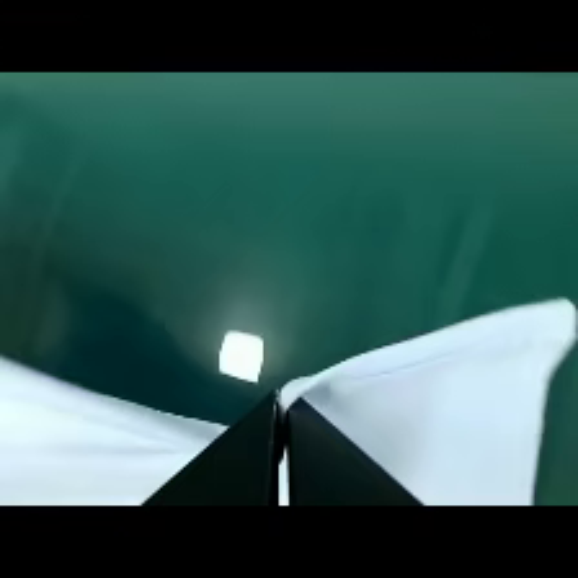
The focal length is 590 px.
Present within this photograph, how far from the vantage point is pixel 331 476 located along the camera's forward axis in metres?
0.114

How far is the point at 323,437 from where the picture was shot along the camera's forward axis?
136mm

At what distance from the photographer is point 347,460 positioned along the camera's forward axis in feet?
0.395

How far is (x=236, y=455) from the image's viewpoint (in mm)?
124

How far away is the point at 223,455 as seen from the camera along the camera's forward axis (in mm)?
124
